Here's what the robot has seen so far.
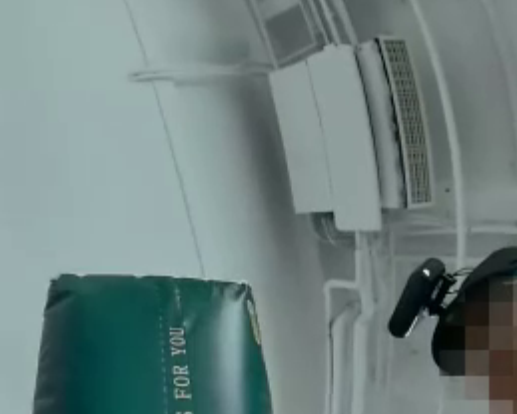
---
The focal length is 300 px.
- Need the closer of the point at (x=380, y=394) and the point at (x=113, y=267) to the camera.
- The point at (x=113, y=267) is in front.
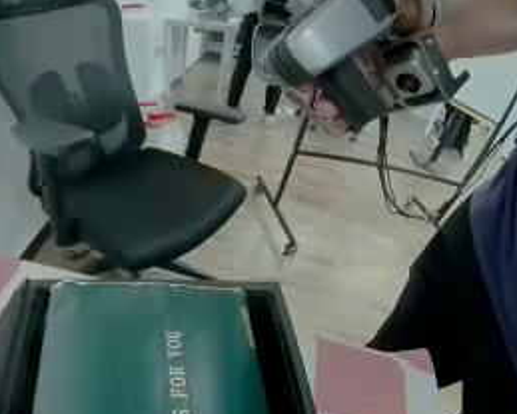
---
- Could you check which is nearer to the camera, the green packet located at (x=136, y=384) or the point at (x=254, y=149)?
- The green packet located at (x=136, y=384) is the nearer one.
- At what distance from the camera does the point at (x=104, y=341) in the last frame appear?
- That's 0.09 metres.
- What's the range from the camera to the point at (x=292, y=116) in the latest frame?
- Maybe 3.08 metres.
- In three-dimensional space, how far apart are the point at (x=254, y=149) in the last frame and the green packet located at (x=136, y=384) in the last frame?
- Approximately 2.29 metres.
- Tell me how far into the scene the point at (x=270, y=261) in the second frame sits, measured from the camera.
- It's 1.44 metres away.
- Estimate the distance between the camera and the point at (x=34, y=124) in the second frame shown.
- It's roughly 0.52 metres from the lens.
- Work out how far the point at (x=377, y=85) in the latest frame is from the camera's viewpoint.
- Close to 0.25 metres.
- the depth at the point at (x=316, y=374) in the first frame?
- Looks like 2.50 metres.
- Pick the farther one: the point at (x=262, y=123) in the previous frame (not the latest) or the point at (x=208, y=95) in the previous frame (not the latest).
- My answer is the point at (x=262, y=123) in the previous frame (not the latest).
